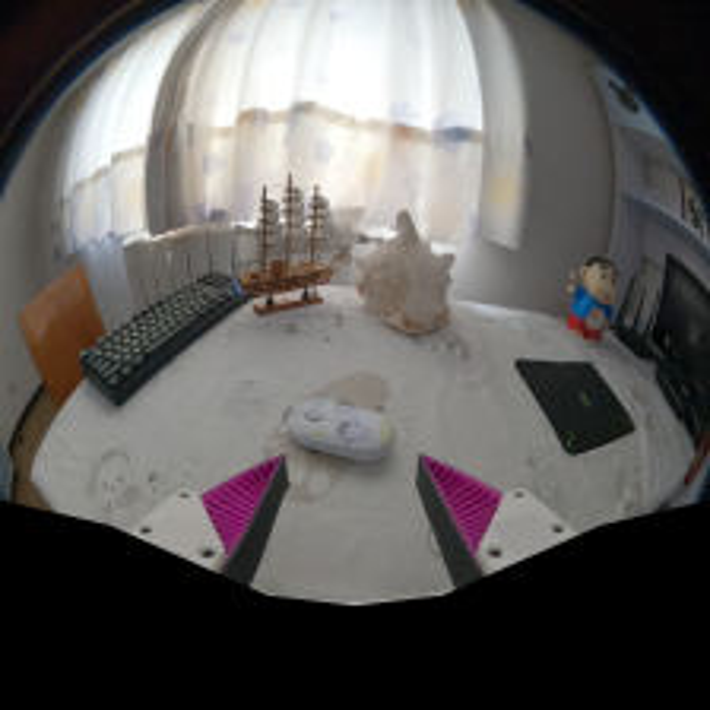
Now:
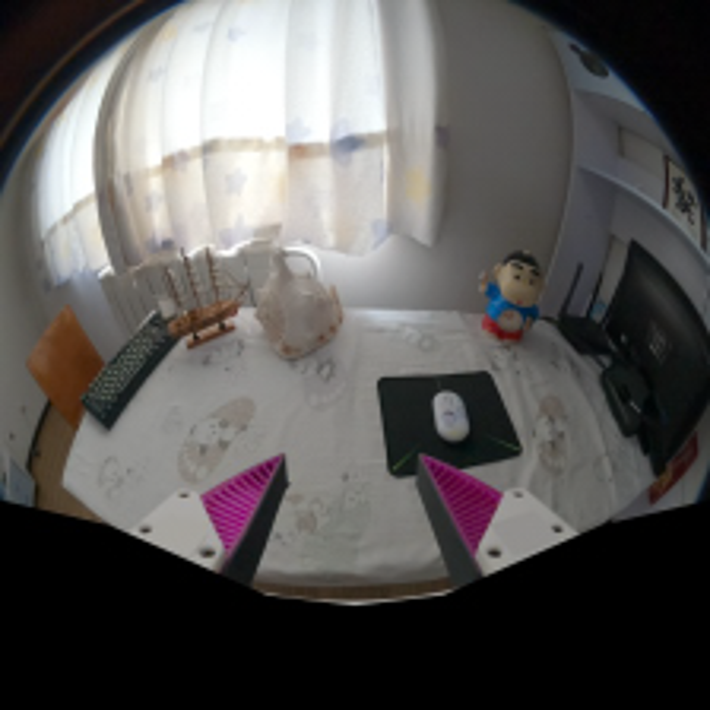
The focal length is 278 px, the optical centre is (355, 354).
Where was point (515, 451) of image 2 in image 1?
[630, 428]
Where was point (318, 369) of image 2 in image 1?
[449, 348]
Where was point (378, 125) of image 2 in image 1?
[479, 125]
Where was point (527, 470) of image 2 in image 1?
[643, 442]
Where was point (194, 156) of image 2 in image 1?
[276, 120]
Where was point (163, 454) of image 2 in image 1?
[230, 451]
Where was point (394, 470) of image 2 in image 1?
[569, 449]
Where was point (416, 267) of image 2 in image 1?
[493, 274]
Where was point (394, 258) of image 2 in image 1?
[474, 261]
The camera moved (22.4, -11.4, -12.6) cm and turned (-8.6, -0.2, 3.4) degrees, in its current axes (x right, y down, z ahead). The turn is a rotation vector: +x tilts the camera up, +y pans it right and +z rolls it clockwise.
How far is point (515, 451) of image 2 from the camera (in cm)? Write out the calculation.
Same point in image 1: (630, 428)
Lens distortion: too large to triangulate
Depth by eye ≈ 41.6 cm
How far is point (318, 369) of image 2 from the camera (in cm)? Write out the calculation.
Same point in image 1: (449, 348)
Lens distortion: small
Without the rotation = (449, 348) rotated by (8.6, 0.2, -3.4) degrees = (450, 300)
Disparity in x = 450 − 318 = 132 px
Pixels from centre = 450 − 355 = 95 px
Depth = (focal length × move right − pixels from centre × move ahead) ÷ disparity = (278 × 22.4 − 95 × (-12.6)) ÷ 132 = (6227.2 − (-1197)) ÷ 132 = 7424.2 ÷ 132 = 56.2 cm
